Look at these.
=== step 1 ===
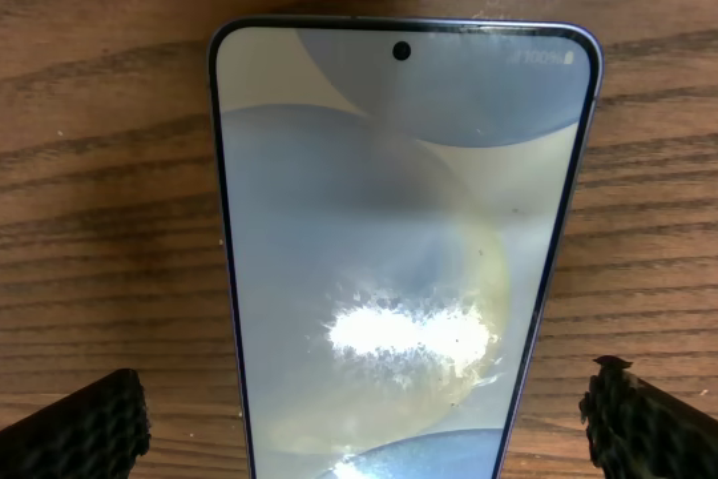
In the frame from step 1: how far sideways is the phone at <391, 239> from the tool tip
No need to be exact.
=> Maybe 1 centimetre right.
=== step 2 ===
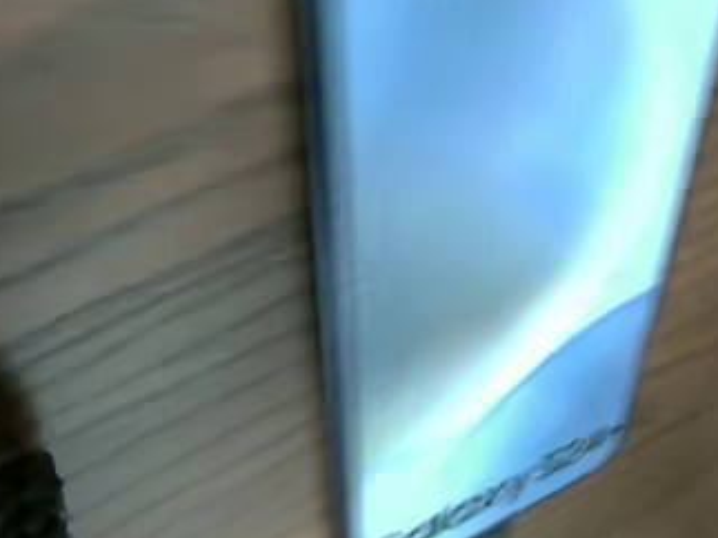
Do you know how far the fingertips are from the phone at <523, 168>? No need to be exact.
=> My estimate: 5 centimetres.
